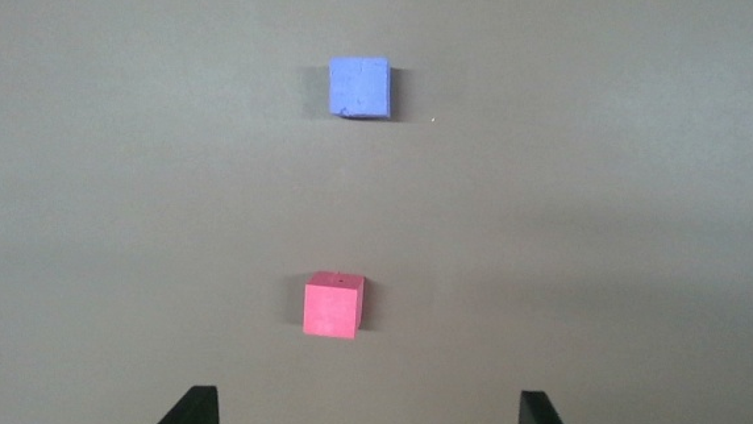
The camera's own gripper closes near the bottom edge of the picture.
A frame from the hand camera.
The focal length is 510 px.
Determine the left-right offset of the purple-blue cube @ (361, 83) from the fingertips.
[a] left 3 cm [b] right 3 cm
[a]

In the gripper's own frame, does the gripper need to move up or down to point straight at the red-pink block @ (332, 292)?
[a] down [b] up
[a]

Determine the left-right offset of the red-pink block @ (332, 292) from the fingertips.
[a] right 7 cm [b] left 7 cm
[b]

